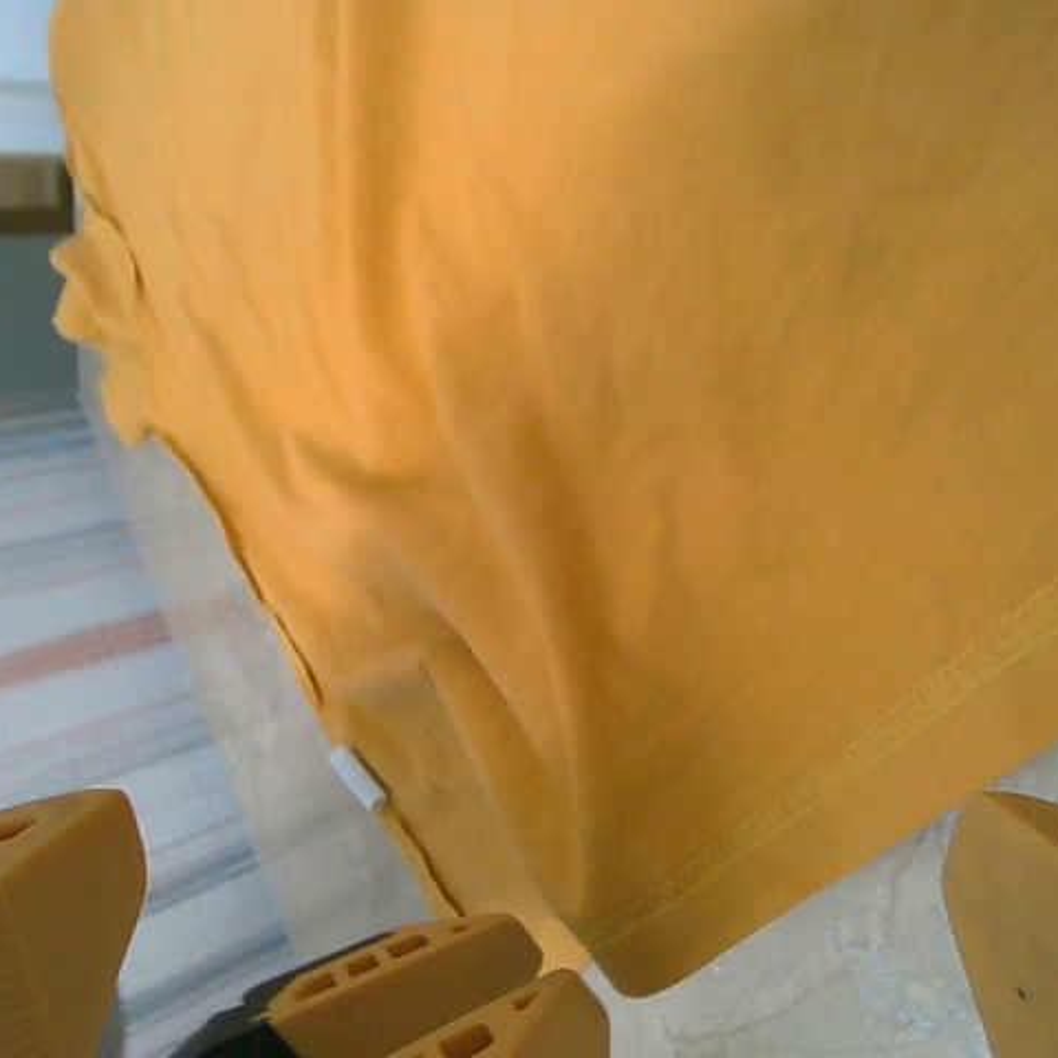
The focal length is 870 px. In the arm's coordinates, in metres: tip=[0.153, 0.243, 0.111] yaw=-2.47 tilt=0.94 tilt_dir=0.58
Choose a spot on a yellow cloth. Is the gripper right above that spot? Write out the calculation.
Yellow cloth: pixel (702, 408)
Going straight down, the gripper lands at: (1017, 587)
Offset right in the picture ≈ -0.074 m
Offset up in the picture ≈ 0.016 m
Picture right, in the arm's axes = (cos(yaw), sin(yaw)) = (cos(-2.47), sin(-2.47)) = (-0.783, -0.622)
Picture up, in the arm's axes = (-sin(yaw), cos(yaw)) = (0.622, -0.783)
Move = offset right × picture right + offset up × picture up = -0.074 × (-0.783, -0.622) + 0.016 × (0.622, -0.783) = (0.068, 0.034) m
Target = tip + move = (0.153, 0.243) + (0.068, 0.034) = (0.221, 0.277) m
Length of the move = √(0.068² + 0.034²) = 0.076 m
Lined up (within 0.02 m)? 0.076 ≥ 0.02, so no
